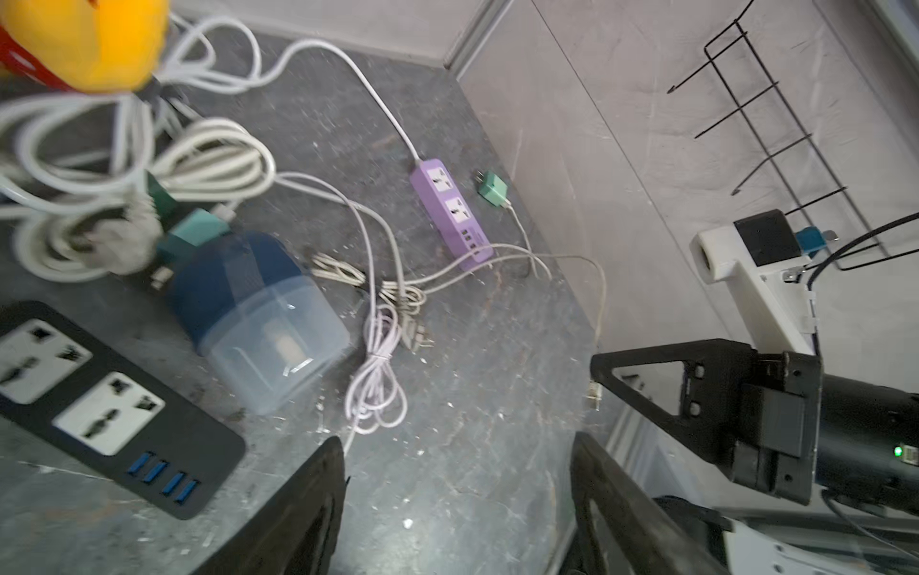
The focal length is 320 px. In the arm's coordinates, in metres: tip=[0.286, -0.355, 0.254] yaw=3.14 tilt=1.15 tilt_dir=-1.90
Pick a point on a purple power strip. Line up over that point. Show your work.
Purple power strip: at (432, 180)
Going straight down, the gripper lands at: (283, 482)
Offset right in the picture ≈ 0.093 m
Offset up in the picture ≈ 0.344 m
Picture right, in the arm's axes = (cos(yaw), sin(yaw)) = (cos(3.14), sin(3.14)) = (-1.000, 0.002)
Picture up, in the arm's axes = (-sin(yaw), cos(yaw)) = (-0.002, -1.000)
Move = offset right × picture right + offset up × picture up = 0.093 × (-1.000, 0.002) + 0.344 × (-0.002, -1.000) = (-0.094, -0.344) m
Goal = tip + move = (0.286, -0.355) + (-0.094, -0.344) = (0.192, -0.699) m
Length of the move = √((-0.094)² + (-0.344)²) = 0.357 m
Lined up before moving (within 0.02 m)? 0.357 ≥ 0.02, so no
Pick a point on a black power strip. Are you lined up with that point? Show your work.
Black power strip: at (132, 434)
Going straight down, the gripper lands at: (283, 482)
Offset right in the picture ≈ -0.098 m
Offset up in the picture ≈ 0.022 m
Picture right, in the arm's axes = (cos(yaw), sin(yaw)) = (cos(3.14), sin(3.14)) = (-1.000, 0.002)
Picture up, in the arm's axes = (-sin(yaw), cos(yaw)) = (-0.002, -1.000)
Move = offset right × picture right + offset up × picture up = -0.098 × (-1.000, 0.002) + 0.022 × (-0.002, -1.000) = (0.098, -0.022) m
Goal = tip + move = (0.286, -0.355) + (0.098, -0.022) = (0.384, -0.377) m
Length of the move = √(0.098² + (-0.022)²) = 0.100 m
Lined up (within 0.02 m)? 0.100 ≥ 0.02, so no
